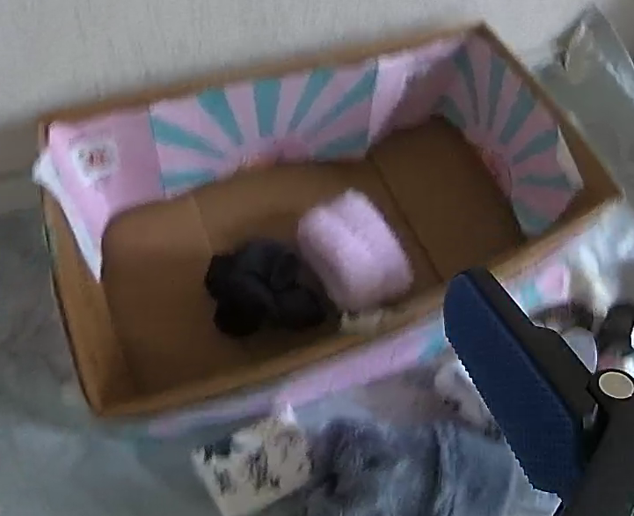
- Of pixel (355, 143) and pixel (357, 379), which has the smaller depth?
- Pixel (357, 379) is nearer.
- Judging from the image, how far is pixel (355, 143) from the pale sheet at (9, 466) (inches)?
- Around 12.8 inches, point to point.
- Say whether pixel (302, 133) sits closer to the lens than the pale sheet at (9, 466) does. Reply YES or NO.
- NO.
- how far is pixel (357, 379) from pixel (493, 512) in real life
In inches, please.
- I'd say 4.8 inches.
